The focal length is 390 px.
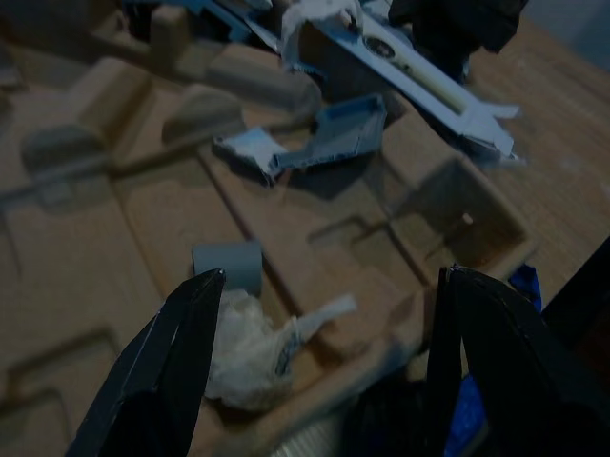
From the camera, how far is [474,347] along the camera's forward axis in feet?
0.295

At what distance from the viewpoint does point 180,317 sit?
0.080 m

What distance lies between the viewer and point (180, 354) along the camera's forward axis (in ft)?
0.243

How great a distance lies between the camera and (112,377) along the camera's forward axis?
68 mm

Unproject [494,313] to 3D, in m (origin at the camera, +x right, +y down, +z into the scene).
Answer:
(0.041, 0.019, 0.082)

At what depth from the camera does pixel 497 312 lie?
8.1cm

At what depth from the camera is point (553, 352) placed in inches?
2.69

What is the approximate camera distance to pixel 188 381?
7.8 centimetres

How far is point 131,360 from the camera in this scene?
0.229ft

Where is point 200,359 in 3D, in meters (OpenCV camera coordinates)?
(-0.024, 0.031, 0.086)

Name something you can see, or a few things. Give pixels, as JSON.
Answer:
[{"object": "crumpled white wrapper", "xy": [254, 347]}, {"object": "small grey cylinder", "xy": [227, 268]}]

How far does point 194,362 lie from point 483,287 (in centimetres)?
6.8
